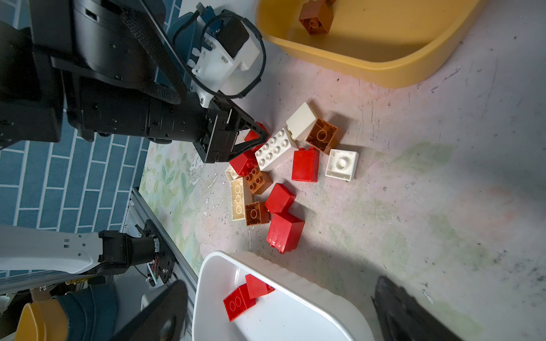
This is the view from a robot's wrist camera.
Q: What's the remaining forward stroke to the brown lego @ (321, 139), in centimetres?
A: 17.7 centimeters forward.
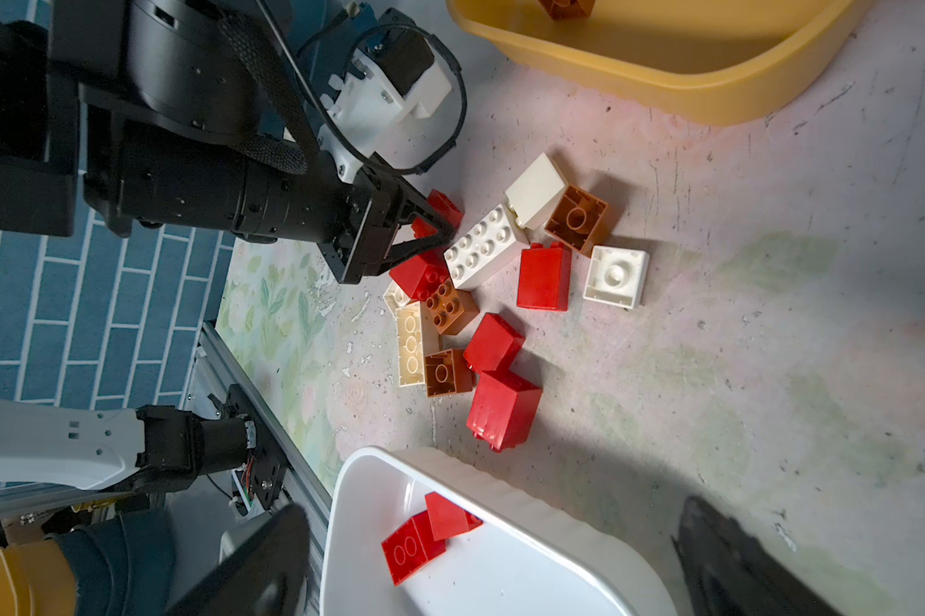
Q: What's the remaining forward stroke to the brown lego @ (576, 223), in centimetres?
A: 17.9 centimeters forward.
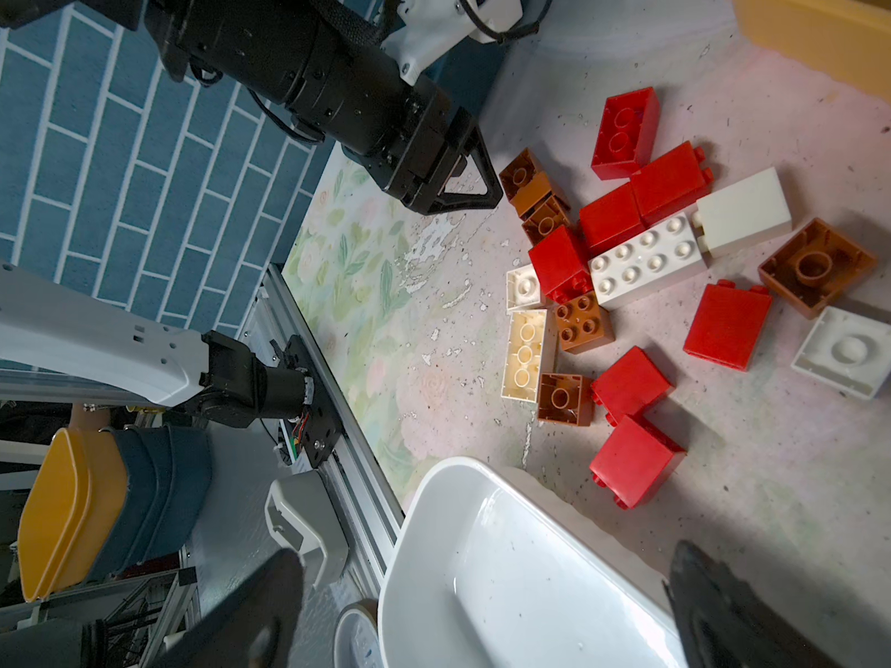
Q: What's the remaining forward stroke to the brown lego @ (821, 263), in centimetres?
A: 12.2 centimeters forward.
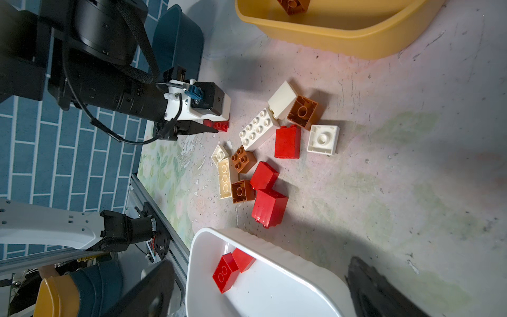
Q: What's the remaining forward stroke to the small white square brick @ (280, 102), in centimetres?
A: 20.4 centimeters forward.
